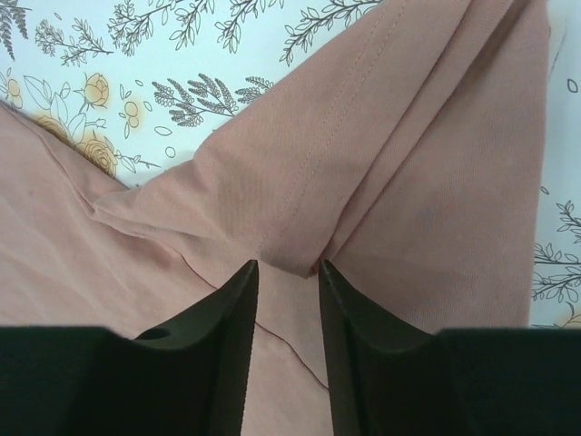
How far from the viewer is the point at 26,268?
267 millimetres

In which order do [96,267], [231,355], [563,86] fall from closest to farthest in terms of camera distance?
1. [231,355]
2. [563,86]
3. [96,267]

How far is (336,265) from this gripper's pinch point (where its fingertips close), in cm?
2.3

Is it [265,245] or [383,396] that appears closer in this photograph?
[383,396]

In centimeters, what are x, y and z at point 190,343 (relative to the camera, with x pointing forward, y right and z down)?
(6.4, -1.8, 2.2)

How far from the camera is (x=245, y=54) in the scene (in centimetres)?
15.5

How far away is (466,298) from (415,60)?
0.293 feet

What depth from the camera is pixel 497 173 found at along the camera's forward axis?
0.122m

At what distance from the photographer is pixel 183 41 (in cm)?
16.5

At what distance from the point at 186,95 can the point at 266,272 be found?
9.3 cm

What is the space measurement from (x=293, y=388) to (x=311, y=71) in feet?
0.521

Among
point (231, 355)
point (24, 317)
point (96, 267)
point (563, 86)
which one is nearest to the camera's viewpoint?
point (231, 355)

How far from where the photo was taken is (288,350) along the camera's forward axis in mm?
187

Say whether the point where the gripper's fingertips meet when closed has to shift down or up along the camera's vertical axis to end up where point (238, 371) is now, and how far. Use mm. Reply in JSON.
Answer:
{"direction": "down", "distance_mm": 17}

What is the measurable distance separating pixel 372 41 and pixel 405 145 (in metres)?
0.038

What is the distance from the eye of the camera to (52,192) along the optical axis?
0.225 meters

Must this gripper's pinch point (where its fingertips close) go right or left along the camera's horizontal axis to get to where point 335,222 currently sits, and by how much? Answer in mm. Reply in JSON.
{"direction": "right", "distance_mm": 20}

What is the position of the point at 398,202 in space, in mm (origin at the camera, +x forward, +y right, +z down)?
(140, 42, -8)

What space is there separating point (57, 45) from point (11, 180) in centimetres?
9.8

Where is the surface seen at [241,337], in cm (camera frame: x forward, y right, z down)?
(9.2, -1.3, 3.0)

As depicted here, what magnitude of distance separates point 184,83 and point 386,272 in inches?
5.05

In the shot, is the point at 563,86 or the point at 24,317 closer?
the point at 563,86

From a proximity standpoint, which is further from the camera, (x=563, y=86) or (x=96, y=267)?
(x=96, y=267)

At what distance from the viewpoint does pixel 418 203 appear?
0.136 meters

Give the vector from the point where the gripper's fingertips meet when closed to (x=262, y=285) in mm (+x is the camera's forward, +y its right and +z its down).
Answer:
(27, -12, 12)

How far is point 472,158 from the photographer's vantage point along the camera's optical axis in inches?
4.89

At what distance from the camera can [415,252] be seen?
142mm
